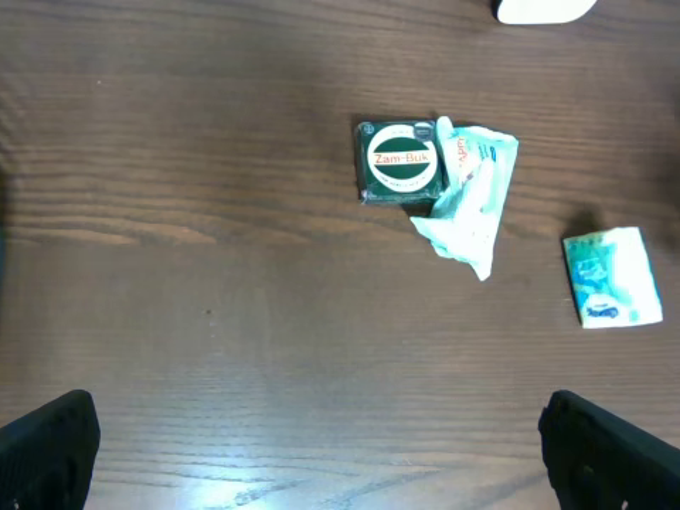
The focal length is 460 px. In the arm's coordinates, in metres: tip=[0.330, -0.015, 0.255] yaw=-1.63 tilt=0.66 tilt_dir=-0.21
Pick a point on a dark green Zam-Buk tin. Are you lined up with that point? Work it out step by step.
Dark green Zam-Buk tin: at (401, 174)
Spot straight below the gripper: (275, 365)
Offset right in the picture ≈ 0.094 m
Offset up in the picture ≈ 0.147 m
Picture right, in the arm's axes = (cos(yaw), sin(yaw)) = (cos(-1.63), sin(-1.63)) = (-0.059, -0.998)
Picture up, in the arm's axes = (-sin(yaw), cos(yaw)) = (0.998, -0.059)
Move = offset right × picture right + offset up × picture up = 0.094 × (-0.059, -0.998) + 0.147 × (0.998, -0.059) = (0.141, -0.102) m
Target = tip + move = (0.330, -0.015) + (0.141, -0.102) = (0.471, -0.117) m
Length of the move = √(0.141² + (-0.102)²) = 0.174 m
Lined up (within 0.02 m)? 0.174 ≥ 0.02, so no
